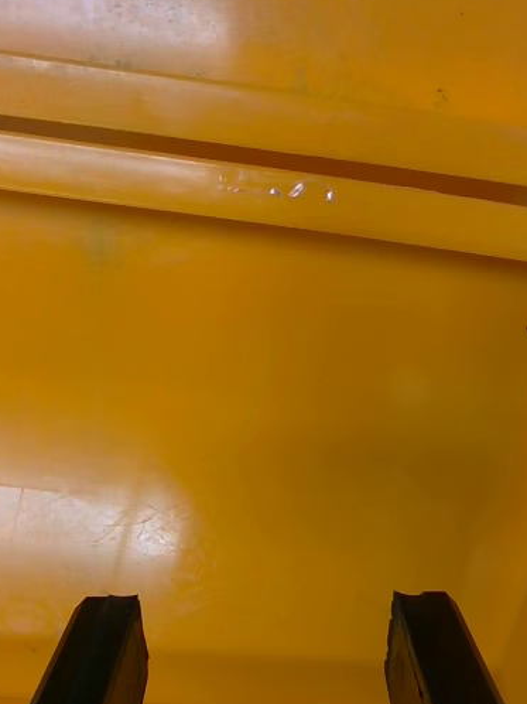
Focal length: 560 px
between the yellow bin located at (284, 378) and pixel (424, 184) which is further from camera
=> the yellow bin located at (284, 378)
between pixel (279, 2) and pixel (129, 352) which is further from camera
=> pixel (129, 352)
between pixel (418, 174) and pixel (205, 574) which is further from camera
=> pixel (205, 574)
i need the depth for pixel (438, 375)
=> roughly 9.4 inches
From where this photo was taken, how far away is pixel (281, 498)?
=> roughly 10.1 inches
